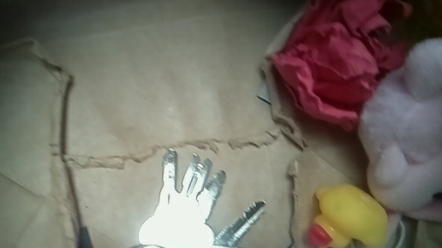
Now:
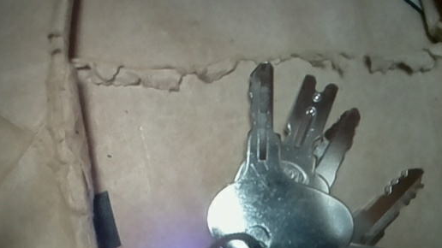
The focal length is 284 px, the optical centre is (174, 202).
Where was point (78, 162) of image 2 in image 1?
[69, 213]
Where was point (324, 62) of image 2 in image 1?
[205, 146]
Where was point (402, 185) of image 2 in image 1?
[251, 211]
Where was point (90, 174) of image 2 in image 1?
[76, 217]
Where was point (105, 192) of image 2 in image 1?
[85, 226]
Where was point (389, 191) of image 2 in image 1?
[244, 215]
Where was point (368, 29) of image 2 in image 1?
[231, 122]
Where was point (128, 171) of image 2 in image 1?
[98, 214]
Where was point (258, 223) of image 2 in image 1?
[165, 238]
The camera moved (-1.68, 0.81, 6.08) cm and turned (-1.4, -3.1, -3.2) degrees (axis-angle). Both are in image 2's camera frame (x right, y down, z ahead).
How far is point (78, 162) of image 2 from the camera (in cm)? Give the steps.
Match in image 1: (69, 213)
Lens distortion: small
Corrected for the turn = (69, 213) rotated by (1.4, 3.1, 3.2) degrees = (86, 201)
Parallax in y = 201 - 162 = 39 px
Pixels from centre = 201 - 202 = -1 px
Depth = (focal length · move down - pixels from centre · move ahead) / parallax = (284 · 0.81 - (-1) · 6.08) / 39 = (230.04 - (-6.08)) / 39 = 236.12 / 39 = 6.1 cm
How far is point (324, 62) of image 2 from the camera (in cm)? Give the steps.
Match in image 1: (205, 146)
Lens distortion: too large to triangulate
Estimated depth ≈ 7.2 cm
